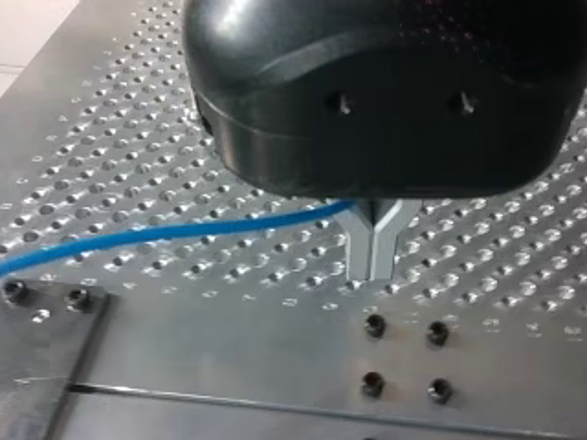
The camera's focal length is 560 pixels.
The distance from the camera to the surface at (188, 246) is 30 cm.
From the look of it, the surface at (554, 387) is 25 cm from the camera.
The z-distance from the camera to the surface at (420, 389) is 24 cm.
Between the surface at (121, 373) and the surface at (22, 105), the one lying at greater depth is the surface at (22, 105).
Going straight from the surface at (22, 105) to the surface at (420, 389) covers 31 cm.
In this image, the depth of the surface at (19, 121) is roughly 37 cm.
